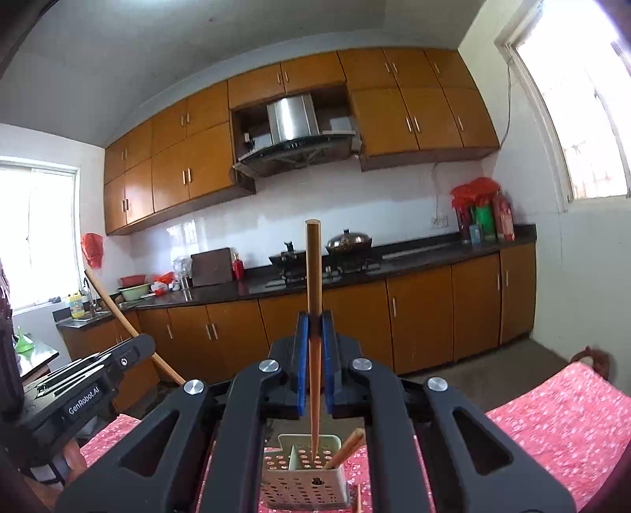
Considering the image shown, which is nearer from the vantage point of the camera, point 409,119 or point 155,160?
point 409,119

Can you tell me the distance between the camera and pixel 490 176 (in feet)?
5.373

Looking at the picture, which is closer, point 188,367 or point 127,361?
point 127,361

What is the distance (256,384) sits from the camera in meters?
0.066

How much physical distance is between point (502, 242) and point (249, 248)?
6.474 ft

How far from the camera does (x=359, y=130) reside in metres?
1.507

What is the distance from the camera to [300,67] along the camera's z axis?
146.6 centimetres

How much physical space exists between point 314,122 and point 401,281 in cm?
123.9

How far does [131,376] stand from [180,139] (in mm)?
1945

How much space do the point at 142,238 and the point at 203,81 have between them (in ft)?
5.671

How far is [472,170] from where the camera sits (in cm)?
174.2

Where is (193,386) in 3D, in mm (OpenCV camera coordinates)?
(-38, 41, 62)

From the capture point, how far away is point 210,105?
1569 millimetres

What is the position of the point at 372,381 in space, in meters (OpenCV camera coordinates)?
(0.018, 0.038, 0.066)

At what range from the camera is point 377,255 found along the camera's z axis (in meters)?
1.884

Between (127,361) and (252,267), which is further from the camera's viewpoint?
(252,267)

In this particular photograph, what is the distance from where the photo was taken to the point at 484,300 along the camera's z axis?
4.182ft

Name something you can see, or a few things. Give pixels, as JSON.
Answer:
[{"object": "pink floral cloth", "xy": [560, 426]}]
